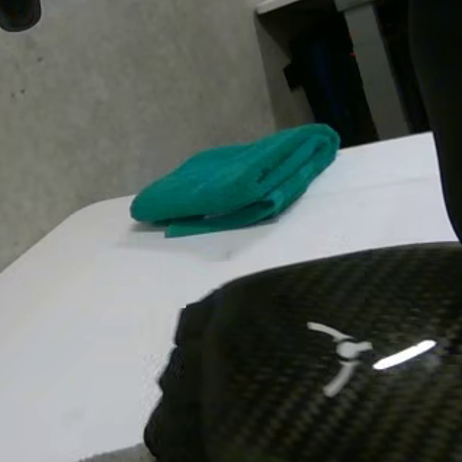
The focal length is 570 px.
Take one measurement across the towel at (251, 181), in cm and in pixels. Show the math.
Actual span ≈ 25.0 cm
Edge pixels: (131, 212), (334, 160)
Apparent span = √((334 - 131)² + (212 - 160)²) = 210 px
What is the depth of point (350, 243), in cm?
49.2
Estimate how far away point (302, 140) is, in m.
0.636
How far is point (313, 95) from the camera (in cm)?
192.0
